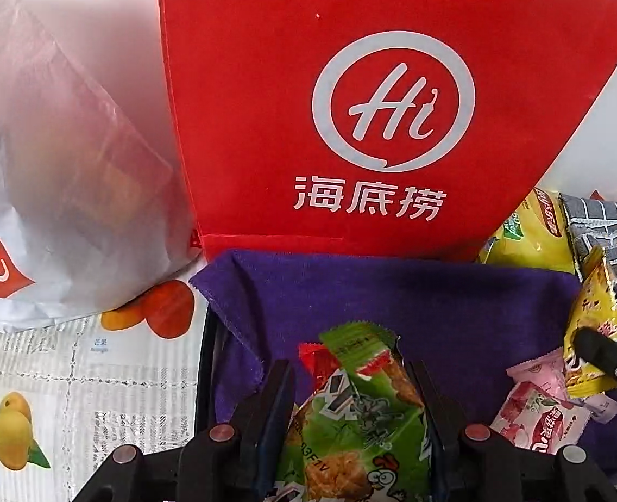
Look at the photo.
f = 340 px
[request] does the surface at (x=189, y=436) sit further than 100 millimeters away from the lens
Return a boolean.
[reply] True
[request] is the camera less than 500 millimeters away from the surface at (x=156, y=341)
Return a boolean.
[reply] True
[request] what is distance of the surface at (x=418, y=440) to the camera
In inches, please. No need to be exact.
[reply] Around 3 inches.
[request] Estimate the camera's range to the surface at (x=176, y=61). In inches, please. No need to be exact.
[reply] Around 5 inches.
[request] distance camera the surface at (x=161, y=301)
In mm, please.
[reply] Around 243 millimeters.
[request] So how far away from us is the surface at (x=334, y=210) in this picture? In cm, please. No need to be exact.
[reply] Around 21 centimeters.
